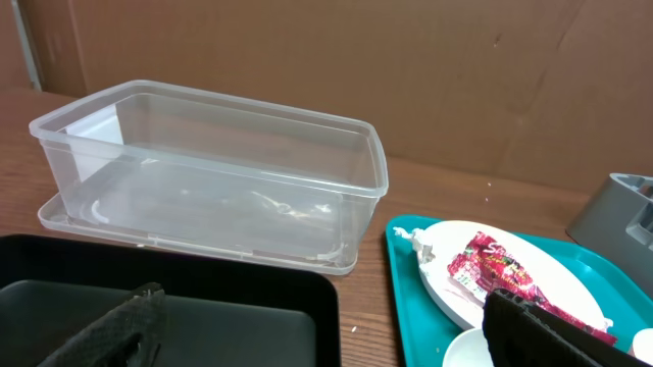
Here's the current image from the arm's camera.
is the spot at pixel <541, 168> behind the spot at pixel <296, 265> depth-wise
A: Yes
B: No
A
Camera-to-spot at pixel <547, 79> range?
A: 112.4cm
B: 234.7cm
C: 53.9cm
C
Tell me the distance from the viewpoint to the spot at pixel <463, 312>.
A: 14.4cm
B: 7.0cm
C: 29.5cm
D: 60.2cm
C
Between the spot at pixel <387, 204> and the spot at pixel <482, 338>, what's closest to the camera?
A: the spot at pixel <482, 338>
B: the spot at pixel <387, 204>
A
